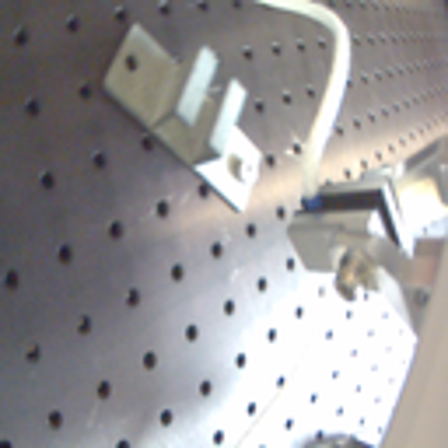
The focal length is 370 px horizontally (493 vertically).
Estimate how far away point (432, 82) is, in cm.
37.0
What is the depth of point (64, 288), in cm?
14.4
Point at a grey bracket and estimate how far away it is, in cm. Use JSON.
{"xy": [169, 99], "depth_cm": 15.8}
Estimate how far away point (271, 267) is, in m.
0.212
